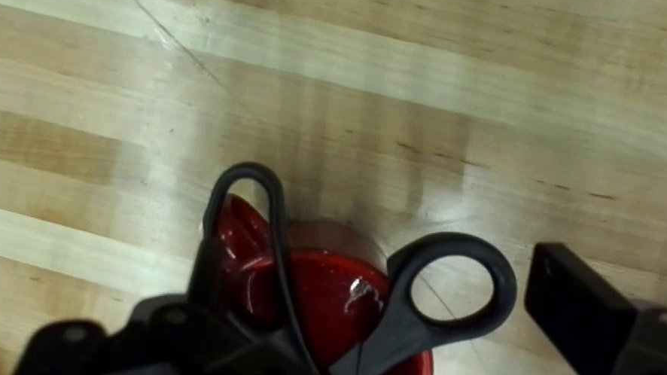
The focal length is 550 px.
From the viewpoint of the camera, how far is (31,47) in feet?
0.877

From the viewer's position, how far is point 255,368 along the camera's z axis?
0.089 metres

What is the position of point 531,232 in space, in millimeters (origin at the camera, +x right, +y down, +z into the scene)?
(95, 22, 276)

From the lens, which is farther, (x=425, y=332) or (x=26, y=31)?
(x=26, y=31)

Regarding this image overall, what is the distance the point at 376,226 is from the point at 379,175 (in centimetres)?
2.5

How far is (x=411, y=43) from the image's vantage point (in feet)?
0.866

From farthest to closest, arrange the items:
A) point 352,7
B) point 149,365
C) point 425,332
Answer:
1. point 352,7
2. point 425,332
3. point 149,365

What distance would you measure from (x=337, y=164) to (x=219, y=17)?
0.091 meters

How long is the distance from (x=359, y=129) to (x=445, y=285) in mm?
89

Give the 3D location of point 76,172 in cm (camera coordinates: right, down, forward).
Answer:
(-13.4, -0.8, 27.6)

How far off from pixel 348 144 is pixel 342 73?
3.4cm

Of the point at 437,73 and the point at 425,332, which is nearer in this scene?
the point at 425,332

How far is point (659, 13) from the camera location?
26.1cm

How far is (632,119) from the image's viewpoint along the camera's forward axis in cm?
26.7

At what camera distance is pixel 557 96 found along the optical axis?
10.48 inches

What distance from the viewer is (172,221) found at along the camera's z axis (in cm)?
27.9

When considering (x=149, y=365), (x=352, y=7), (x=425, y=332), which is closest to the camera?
(x=149, y=365)

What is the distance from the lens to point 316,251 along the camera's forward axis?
198 mm

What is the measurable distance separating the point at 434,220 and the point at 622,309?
0.146 metres

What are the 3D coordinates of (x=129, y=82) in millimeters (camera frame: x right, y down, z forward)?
(-102, -53, 269)

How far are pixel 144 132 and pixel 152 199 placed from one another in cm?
3.5

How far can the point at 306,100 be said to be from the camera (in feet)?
0.881

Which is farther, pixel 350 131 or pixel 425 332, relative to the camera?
pixel 350 131
